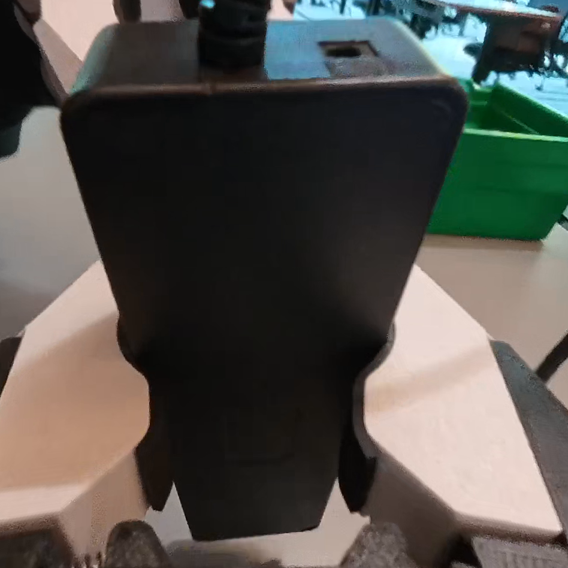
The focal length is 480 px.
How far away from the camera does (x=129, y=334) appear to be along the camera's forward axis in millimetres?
82

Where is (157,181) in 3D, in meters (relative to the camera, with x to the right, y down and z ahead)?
(-0.016, -0.012, 0.057)

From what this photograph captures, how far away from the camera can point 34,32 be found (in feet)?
0.40

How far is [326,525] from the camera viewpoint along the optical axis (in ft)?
0.71

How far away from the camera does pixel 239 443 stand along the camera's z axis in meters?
0.10

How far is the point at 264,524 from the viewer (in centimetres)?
13.2

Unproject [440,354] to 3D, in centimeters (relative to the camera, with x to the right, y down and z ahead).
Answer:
(2.7, 1.3, 8.9)

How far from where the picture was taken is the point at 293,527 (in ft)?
0.44

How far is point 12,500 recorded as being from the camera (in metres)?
0.06

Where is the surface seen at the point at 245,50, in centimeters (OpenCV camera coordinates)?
(-0.5, -2.6, 5.2)

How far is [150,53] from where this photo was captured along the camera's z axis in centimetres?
5.5

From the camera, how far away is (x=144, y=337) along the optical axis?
0.266 feet
